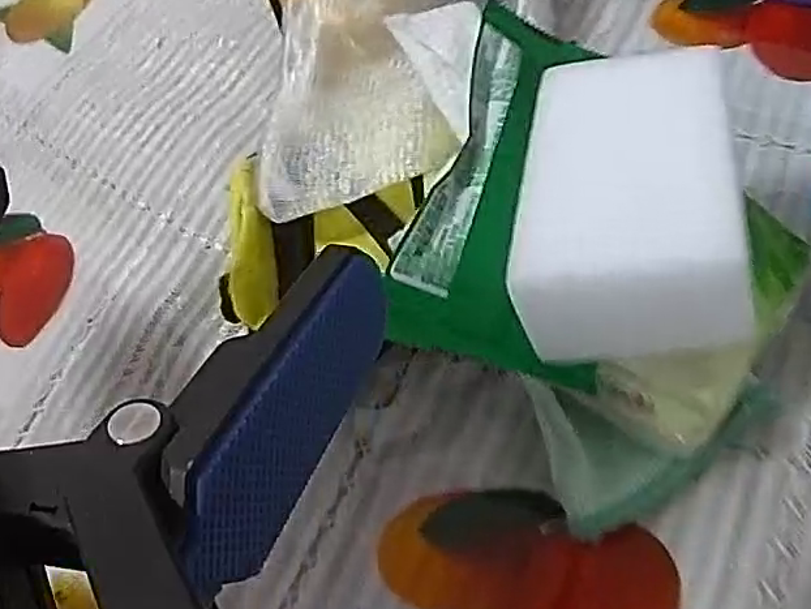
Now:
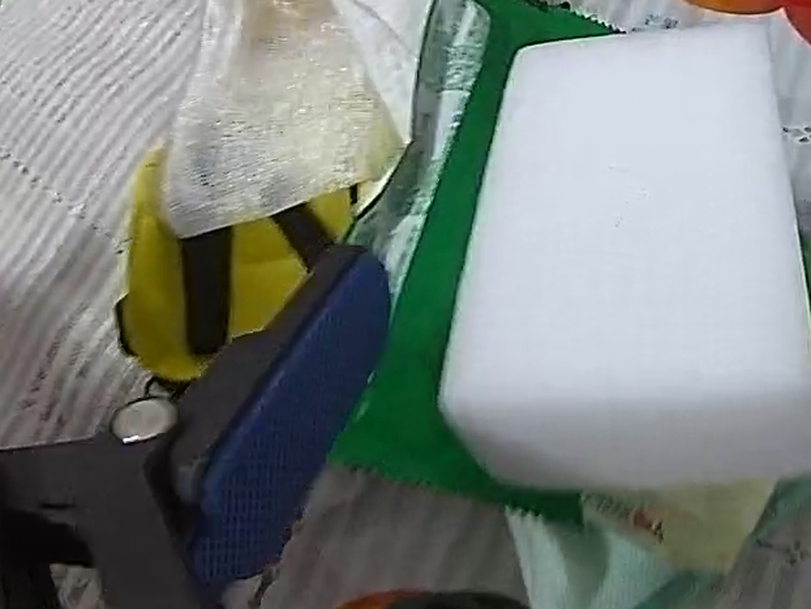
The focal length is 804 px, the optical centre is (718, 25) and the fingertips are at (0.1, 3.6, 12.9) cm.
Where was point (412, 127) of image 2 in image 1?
[469, 128]
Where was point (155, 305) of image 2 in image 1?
[256, 276]
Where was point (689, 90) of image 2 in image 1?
[661, 92]
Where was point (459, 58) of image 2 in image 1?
[500, 78]
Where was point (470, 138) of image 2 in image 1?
[512, 132]
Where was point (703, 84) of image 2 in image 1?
[671, 87]
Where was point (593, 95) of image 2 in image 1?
[597, 98]
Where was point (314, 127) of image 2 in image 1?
[383, 135]
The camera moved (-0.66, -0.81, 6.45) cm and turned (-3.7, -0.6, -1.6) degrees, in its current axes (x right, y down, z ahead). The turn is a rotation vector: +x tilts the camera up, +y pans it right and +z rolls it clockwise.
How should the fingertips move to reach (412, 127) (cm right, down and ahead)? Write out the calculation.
Same point in image 1: (469, 128)
Lens distortion: significant, but it mostly cancels in the depth
Without the rotation = (469, 128) rotated by (3.7, 0.6, 1.6) degrees = (478, 69)
Shift in x = 478 - 412 = 66 px
Pixels from centre = 478 - 718 = -240 px
Depth = (focal length * move right - pixels from centre * move ahead) / shift = (804 * (-0.66) - (-240) * 6.45) / 66 = (-530.64 - (-1548)) / 66 = 1017.36 / 66 = 15.4 cm
Right of the camera ~ -6.3 cm
Down from the camera ~ 2.1 cm
Offset = (right, down, depth) - fingertips = (-6.3, 2.1, 15.4) - (0.1, 3.6, 12.9) = (-6.4, -1.5, 2.5) cm
If I closed now, would that point be between the fingertips? no
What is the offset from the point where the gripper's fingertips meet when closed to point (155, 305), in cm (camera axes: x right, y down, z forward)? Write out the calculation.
Same point in image 1: (256, 276)
Lens distortion: too large to triangulate
Depth ~ 15.3 cm
Right of the camera ~ -13.8 cm
Down from the camera ~ 6.9 cm
Offset = (right, down, depth) - fingertips = (-13.8, 6.9, 15.3) - (0.1, 3.6, 12.9) = (-13.9, 3.3, 2.4) cm
If I closed now, would that point be between the fingertips? no
